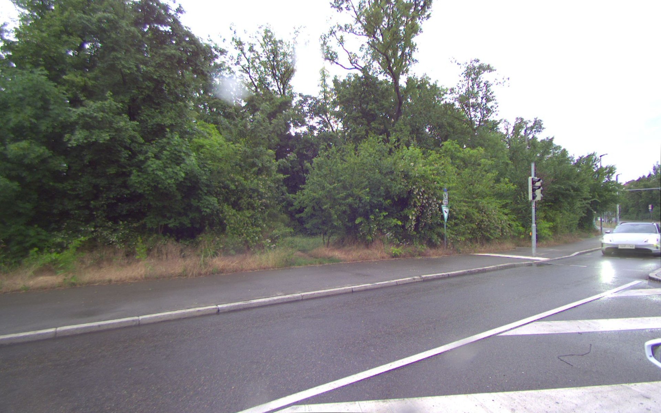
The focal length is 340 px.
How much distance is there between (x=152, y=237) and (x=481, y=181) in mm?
13868

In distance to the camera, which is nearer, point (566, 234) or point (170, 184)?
point (170, 184)

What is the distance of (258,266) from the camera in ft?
34.6

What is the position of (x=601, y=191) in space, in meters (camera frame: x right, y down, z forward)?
(26.33, -1.61, 33.22)

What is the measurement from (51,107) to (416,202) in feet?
37.7

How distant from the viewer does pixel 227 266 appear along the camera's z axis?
32.8 ft

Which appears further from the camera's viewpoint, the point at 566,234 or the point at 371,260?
the point at 566,234

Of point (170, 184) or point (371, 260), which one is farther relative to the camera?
point (371, 260)

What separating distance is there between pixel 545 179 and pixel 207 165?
63.2ft

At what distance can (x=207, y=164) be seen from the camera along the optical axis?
10996mm

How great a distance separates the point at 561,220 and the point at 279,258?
833 inches

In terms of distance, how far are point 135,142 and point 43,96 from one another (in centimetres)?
240

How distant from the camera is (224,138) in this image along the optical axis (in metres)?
12.6

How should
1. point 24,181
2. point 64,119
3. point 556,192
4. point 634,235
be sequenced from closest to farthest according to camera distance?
1. point 64,119
2. point 24,181
3. point 634,235
4. point 556,192

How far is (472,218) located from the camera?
1647 cm

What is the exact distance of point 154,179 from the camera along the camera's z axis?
382 inches

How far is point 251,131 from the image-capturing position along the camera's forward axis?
13138 millimetres

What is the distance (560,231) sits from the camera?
76.8 feet

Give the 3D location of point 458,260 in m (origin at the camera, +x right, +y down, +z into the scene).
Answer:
(4.21, 1.65, 11.36)

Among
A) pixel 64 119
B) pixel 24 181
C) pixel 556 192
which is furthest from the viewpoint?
pixel 556 192

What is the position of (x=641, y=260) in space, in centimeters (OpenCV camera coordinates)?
(1039, 167, 1140)

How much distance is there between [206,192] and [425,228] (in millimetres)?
9289

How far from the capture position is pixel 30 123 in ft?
29.0
